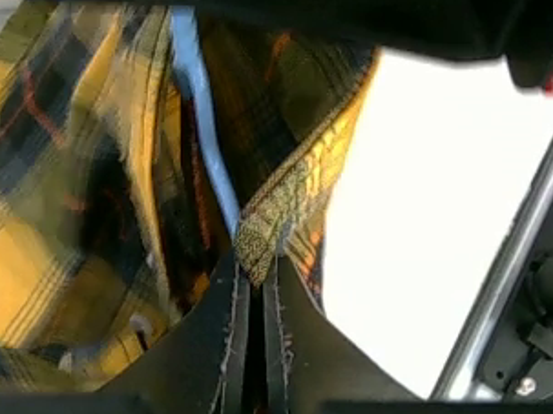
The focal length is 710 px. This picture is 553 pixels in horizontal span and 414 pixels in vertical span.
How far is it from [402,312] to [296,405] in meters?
0.485

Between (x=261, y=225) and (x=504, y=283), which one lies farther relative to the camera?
(x=504, y=283)

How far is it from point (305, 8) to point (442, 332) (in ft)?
1.543

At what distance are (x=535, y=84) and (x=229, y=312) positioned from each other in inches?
2.35

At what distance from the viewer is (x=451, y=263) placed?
570 millimetres

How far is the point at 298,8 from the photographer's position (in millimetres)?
116

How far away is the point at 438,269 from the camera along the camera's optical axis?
0.566 meters

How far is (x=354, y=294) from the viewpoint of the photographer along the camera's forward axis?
540mm

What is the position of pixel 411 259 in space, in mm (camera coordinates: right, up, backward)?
(106, -41, -562)

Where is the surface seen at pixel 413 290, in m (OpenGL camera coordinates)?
(0.106, -0.065, -0.555)

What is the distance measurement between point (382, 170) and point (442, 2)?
46.5cm

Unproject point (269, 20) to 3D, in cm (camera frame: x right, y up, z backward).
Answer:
(-0.1, 3.1, -11.7)

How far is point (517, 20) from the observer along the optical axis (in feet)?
0.355

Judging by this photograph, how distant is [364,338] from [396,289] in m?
0.048

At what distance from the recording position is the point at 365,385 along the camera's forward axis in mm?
82

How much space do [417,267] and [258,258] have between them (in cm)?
44.5

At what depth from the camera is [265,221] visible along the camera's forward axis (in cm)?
13.3

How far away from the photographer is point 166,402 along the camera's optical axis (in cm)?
7.6

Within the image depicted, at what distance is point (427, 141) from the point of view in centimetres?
59.7
